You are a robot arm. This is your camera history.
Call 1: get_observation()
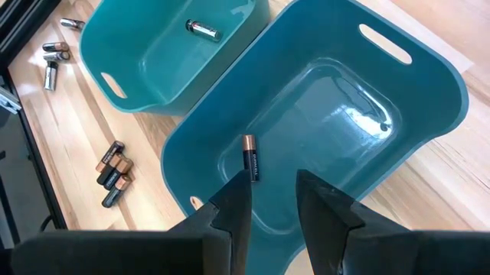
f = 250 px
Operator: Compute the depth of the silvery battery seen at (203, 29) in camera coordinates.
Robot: 0.306m
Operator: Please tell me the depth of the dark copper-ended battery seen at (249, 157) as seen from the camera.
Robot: 0.259m
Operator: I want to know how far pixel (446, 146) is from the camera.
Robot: 0.211m
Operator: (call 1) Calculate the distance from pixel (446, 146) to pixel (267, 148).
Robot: 0.159m
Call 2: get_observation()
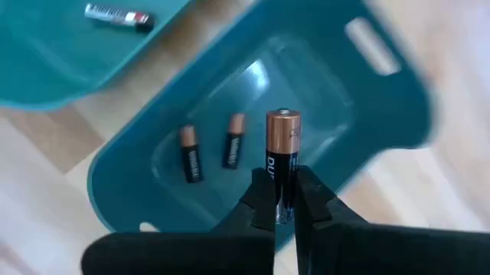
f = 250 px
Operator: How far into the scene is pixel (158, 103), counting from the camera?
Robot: 0.139m
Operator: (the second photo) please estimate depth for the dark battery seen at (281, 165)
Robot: 0.097m
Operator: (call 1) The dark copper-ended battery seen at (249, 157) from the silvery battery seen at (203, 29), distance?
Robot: 0.170m
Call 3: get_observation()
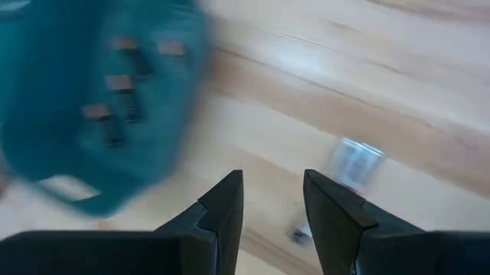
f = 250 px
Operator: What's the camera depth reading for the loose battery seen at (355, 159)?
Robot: 0.207m
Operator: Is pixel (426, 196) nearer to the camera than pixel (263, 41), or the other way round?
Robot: Pixel (426, 196)
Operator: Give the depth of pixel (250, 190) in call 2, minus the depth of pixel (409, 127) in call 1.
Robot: -0.130m
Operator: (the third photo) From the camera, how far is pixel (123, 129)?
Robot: 0.270m
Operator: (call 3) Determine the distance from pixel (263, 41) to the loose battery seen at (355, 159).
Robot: 0.133m
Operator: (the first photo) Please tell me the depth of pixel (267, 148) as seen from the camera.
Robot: 0.265m
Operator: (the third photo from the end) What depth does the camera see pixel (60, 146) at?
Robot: 0.396m
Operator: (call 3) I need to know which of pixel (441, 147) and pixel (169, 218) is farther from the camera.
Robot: Pixel (169, 218)
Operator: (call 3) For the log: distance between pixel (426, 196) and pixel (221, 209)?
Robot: 0.193m
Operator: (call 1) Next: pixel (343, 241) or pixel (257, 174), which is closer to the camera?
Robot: Pixel (343, 241)
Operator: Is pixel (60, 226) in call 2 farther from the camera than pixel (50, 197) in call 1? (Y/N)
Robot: N
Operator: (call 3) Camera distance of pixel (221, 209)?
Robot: 0.071m
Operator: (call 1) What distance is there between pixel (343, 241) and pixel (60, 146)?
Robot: 0.465m
